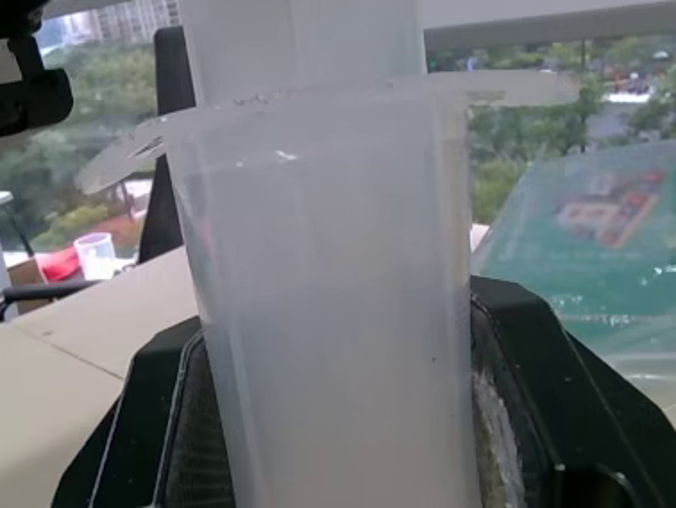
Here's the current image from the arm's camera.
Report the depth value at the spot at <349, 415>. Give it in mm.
The camera is 77 mm from the spot at <349, 415>.
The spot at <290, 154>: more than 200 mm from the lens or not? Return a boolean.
false
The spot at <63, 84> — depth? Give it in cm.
Somewhere near 12.8 cm.
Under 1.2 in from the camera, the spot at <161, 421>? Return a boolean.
false
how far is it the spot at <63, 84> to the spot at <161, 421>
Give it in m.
I get 0.083 m.
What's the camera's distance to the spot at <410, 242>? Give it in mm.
It's about 75 mm away.
